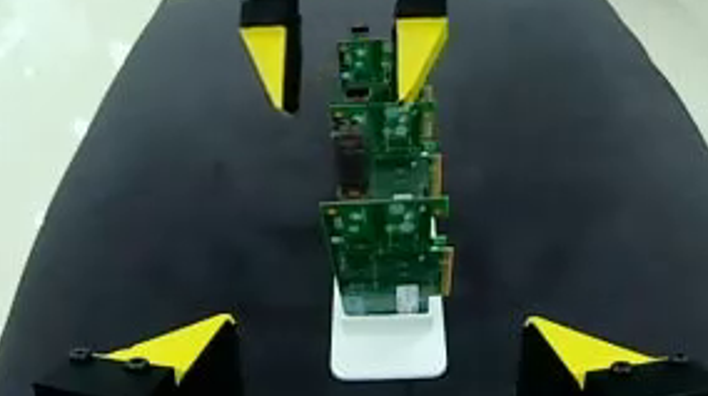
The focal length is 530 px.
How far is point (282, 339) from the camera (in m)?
0.36
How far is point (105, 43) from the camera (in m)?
2.29
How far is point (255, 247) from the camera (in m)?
0.42
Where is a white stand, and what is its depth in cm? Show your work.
Location: (375, 344)
Edges: (333, 331), (446, 335)
Apparent span = √((446 − 333)² + (335 − 331)²) = 113 px
Physical span ≈ 8.0 cm
Distance = focal length × physical span / apparent span = 530 × 8.0 / 113 = 37.5 cm
